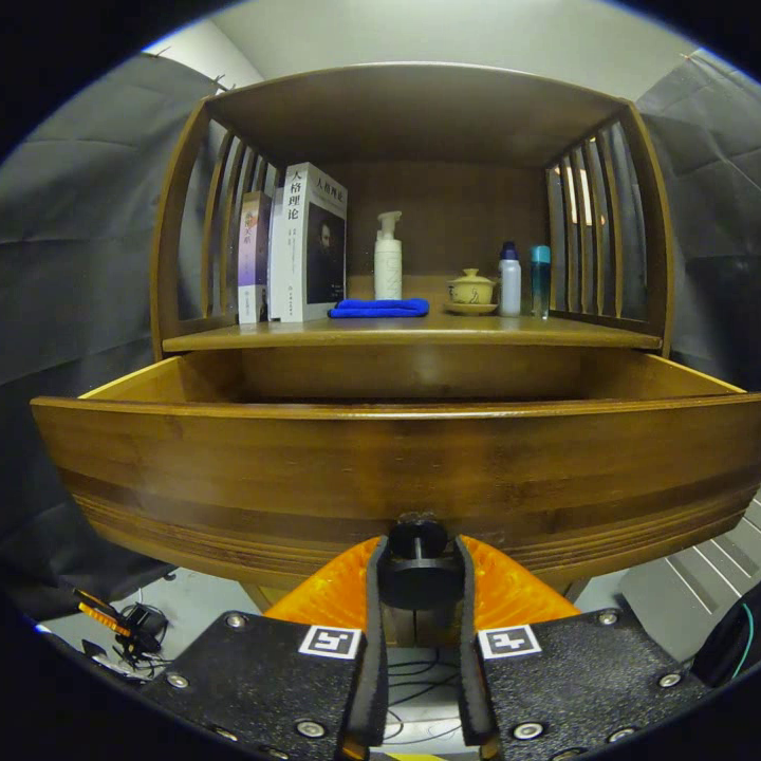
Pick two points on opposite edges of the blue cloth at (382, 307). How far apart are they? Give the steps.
True size ≈ 13.9 cm
Opposite edges: (332, 309), (427, 307)
Apparent size = √((427 - 332)² + (309 - 307)²) = 95 px
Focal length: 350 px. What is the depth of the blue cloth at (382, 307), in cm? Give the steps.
Distance from the camera = focal length · true size / apparent size = 350 · 13.9 / 95 = 51.2 cm
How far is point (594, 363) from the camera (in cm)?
42.1
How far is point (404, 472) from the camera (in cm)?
14.5
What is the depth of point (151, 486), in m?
0.147
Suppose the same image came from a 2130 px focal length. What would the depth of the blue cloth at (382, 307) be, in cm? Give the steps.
Distance from the camera = focal length · true size / apparent size = 2130 · 13.9 / 95 = 311.7 cm
